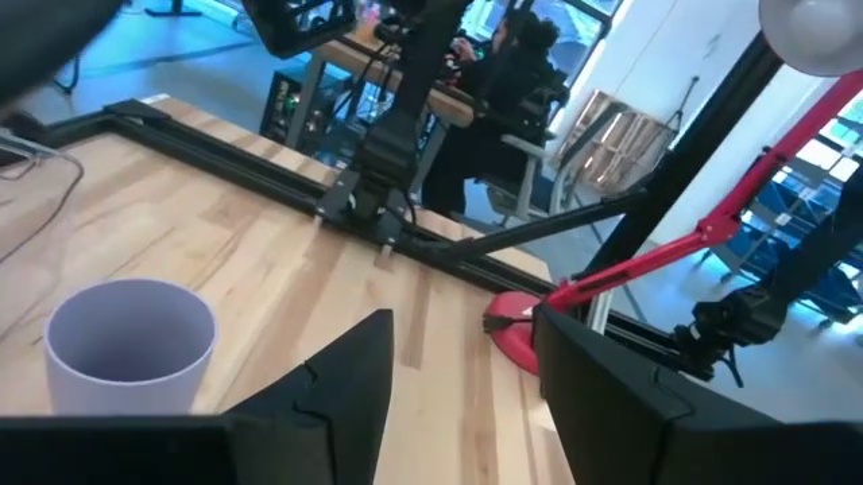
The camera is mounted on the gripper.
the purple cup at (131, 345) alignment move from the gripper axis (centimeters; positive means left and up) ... [20, -9]
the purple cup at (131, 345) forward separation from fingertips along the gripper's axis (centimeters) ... 13
